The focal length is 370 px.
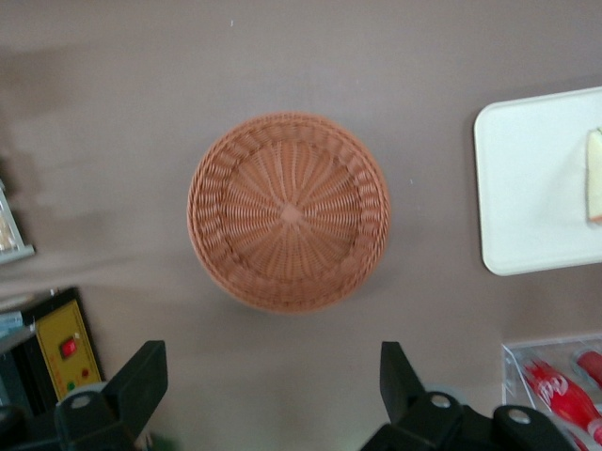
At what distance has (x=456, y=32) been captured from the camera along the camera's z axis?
529 millimetres

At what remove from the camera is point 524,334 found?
608mm

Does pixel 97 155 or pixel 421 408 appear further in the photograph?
pixel 97 155

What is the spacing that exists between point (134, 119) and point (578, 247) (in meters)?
0.730

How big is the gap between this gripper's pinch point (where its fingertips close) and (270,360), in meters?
0.497

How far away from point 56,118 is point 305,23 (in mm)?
409

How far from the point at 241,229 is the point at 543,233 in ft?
1.571

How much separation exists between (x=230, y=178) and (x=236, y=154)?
0.040 meters

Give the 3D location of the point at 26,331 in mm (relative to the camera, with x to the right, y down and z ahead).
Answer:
(-382, 139, 501)

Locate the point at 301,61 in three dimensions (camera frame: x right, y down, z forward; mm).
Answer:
(-3, -252, 541)

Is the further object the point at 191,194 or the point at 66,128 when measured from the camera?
the point at 66,128

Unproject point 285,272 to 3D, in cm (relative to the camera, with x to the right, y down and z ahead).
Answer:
(-2.9, 6.6, 58.4)

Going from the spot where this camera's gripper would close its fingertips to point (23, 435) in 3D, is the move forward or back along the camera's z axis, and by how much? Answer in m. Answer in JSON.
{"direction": "back", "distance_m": 0.066}

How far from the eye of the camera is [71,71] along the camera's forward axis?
0.552 meters

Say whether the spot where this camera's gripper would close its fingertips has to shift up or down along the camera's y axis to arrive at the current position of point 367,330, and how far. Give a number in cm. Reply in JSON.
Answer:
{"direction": "down", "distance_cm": 11.6}

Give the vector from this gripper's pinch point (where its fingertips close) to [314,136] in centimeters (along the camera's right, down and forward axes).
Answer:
(2.8, -18.8, 36.3)

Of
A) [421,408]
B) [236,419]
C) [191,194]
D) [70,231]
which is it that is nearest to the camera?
[421,408]

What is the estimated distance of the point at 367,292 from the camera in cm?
60.2

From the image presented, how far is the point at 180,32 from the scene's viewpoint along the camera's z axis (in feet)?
1.767

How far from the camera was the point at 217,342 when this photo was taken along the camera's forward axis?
0.625 meters

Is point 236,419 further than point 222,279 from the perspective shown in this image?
Yes

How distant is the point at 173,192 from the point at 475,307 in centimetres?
52.8

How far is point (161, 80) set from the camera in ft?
1.808

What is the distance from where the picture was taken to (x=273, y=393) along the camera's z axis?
63.9cm

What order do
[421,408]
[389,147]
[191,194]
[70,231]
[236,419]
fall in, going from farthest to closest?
[236,419]
[70,231]
[389,147]
[191,194]
[421,408]

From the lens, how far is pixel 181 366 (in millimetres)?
635

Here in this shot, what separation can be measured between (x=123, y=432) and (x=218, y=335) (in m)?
0.560
